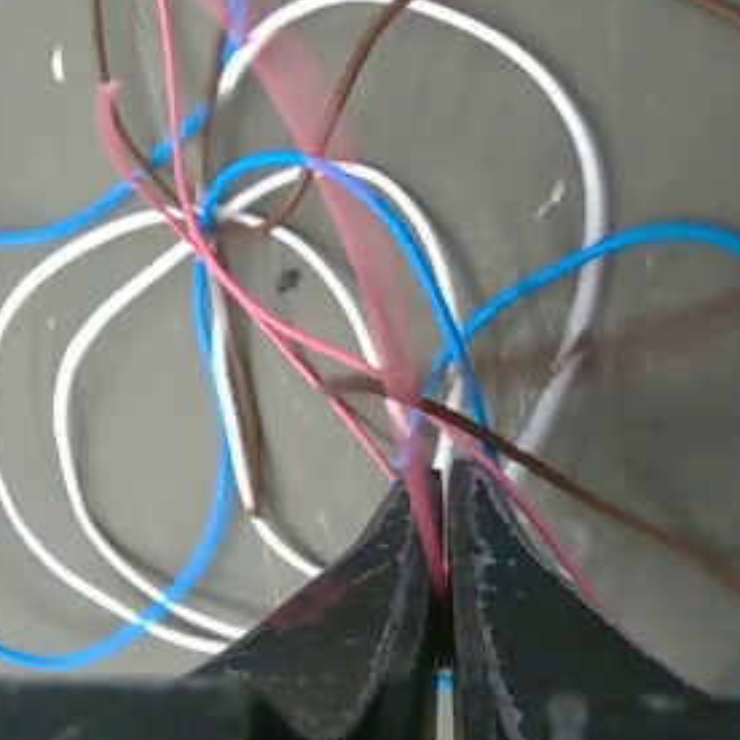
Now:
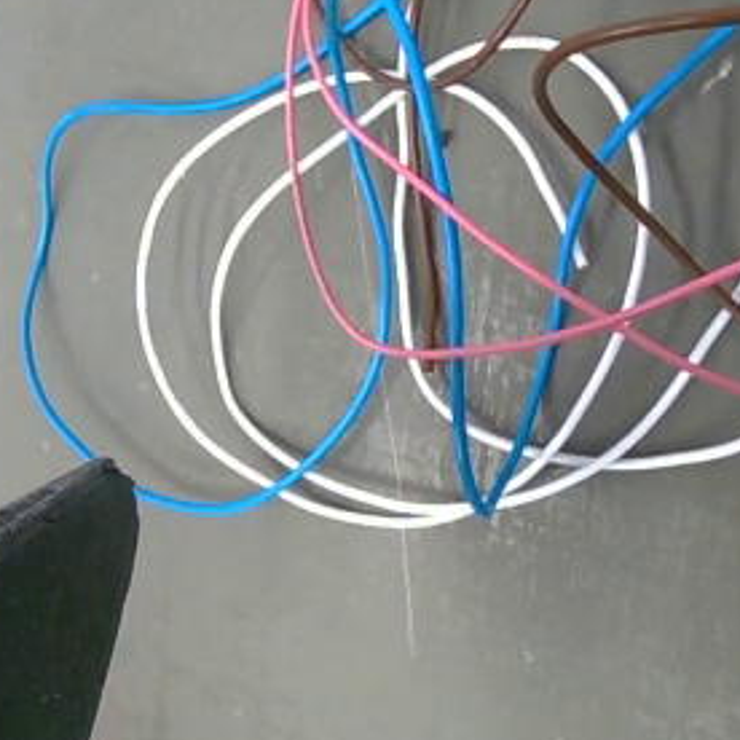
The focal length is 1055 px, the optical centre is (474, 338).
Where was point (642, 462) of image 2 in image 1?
hidden
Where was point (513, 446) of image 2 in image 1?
hidden
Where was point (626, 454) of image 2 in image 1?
hidden
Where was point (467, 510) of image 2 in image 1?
hidden
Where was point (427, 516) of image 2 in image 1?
hidden
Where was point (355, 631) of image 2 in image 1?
out of view
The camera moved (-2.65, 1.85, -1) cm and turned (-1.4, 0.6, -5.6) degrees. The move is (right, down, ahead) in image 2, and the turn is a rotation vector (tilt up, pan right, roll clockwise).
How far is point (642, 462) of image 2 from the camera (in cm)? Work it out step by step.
Same point in image 1: hidden, so can't triangulate
Depth ~ 17.4 cm
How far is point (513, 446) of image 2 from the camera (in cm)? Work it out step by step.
Same point in image 1: hidden, so can't triangulate
Depth ~ 18.3 cm
